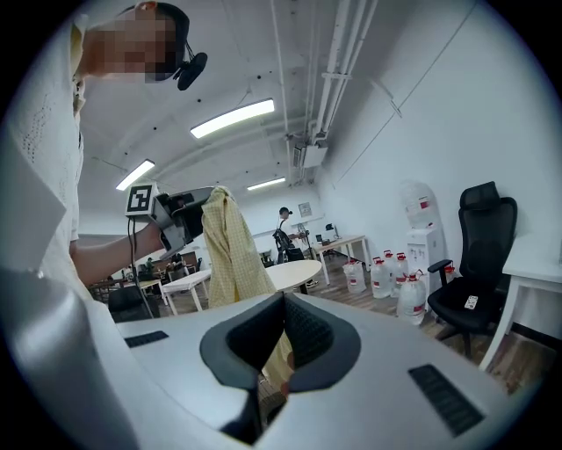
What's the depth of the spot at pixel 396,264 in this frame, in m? 1.49 meters
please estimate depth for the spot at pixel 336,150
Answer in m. 2.98 meters
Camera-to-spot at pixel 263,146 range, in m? 3.43 meters
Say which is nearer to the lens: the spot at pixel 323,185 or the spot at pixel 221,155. the spot at pixel 221,155
